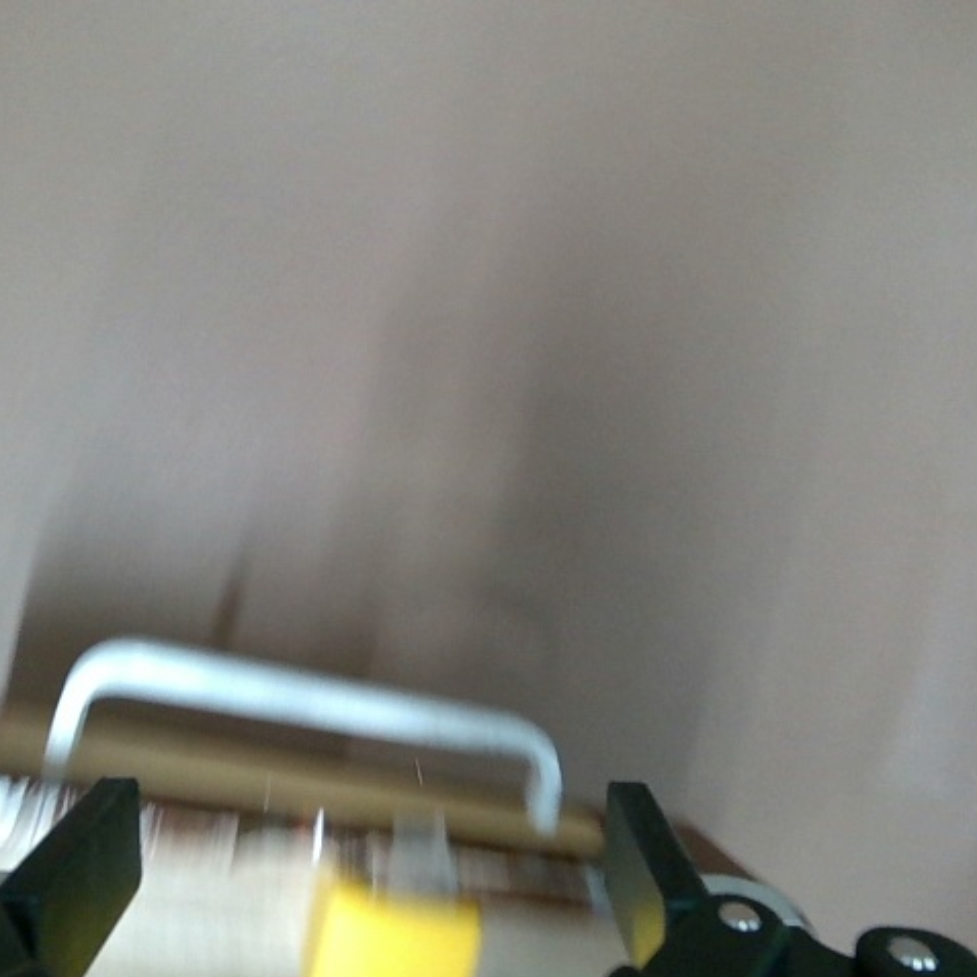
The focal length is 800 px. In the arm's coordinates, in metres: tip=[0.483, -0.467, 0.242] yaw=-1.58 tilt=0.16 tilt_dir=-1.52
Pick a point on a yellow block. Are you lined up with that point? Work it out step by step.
Yellow block: at (369, 937)
Spot straight below the gripper: (328, 585)
Offset right in the picture ~ 0.004 m
Offset up in the picture ~ -0.086 m
Picture right, in the arm's axes = (cos(yaw), sin(yaw)) = (cos(-1.58), sin(-1.58)) = (-0.009, -1.000)
Picture up, in the arm's axes = (-sin(yaw), cos(yaw)) = (1.000, -0.009)
Move = offset right * picture right + offset up * picture up = 0.004 * (-0.009, -1.000) + (-0.086) * (1.000, -0.009) = (-0.086, -0.003) m
Target = tip + move = (0.483, -0.467) + (-0.086, -0.003) = (0.397, -0.470) m
Distance to move = sqrt((-0.086)**2 + (-0.003)**2) = 0.086 m
Lined up (within 0.02 m)? 0.086 >= 0.02, so no
